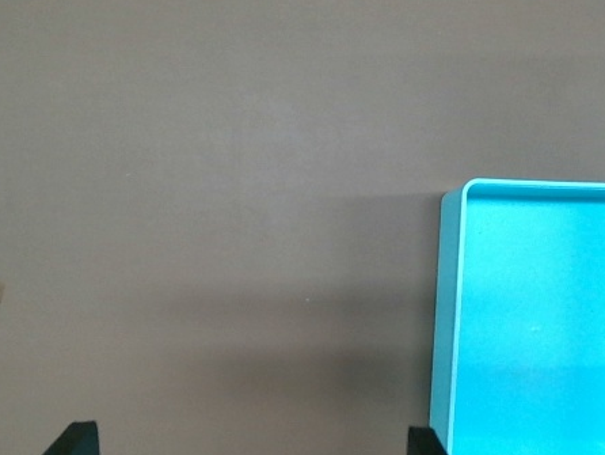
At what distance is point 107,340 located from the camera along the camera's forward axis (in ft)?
1.898

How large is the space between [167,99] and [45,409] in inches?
14.74

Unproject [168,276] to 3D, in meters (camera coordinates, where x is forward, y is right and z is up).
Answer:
(0.578, -0.148, -0.054)

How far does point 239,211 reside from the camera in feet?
1.894

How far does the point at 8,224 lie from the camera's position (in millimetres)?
574

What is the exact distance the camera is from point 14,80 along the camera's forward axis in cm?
57.0

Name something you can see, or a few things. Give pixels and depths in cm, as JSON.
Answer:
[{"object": "empty bin", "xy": [446, 328], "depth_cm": 51.7}]

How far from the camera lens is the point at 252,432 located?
1.913 feet

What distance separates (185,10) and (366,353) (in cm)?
42.5

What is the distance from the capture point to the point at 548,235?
1.909ft

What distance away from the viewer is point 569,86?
0.580 metres

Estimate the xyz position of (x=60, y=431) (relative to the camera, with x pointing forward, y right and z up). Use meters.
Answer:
(0.580, -0.276, -0.232)

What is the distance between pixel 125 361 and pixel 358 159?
0.344 metres

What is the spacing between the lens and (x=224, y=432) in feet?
1.912

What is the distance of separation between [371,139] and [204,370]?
0.315 meters
